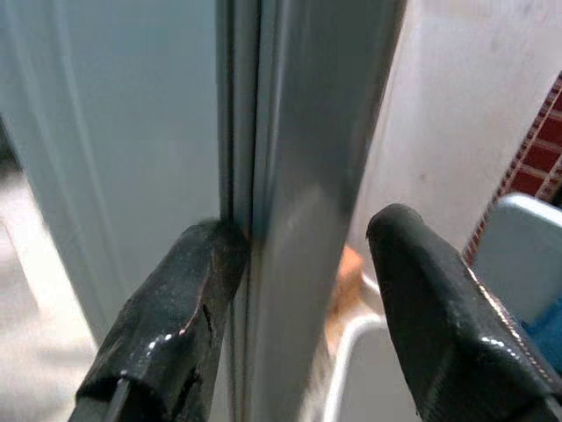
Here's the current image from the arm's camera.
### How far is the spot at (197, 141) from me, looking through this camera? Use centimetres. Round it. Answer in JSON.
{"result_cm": 9}

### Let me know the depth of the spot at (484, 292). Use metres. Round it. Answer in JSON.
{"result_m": 0.06}

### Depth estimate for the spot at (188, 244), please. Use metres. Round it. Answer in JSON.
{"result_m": 0.08}

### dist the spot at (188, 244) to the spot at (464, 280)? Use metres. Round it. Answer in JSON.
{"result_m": 0.06}

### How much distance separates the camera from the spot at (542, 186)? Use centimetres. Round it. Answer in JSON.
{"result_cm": 61}

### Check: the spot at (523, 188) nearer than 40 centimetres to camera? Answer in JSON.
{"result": false}

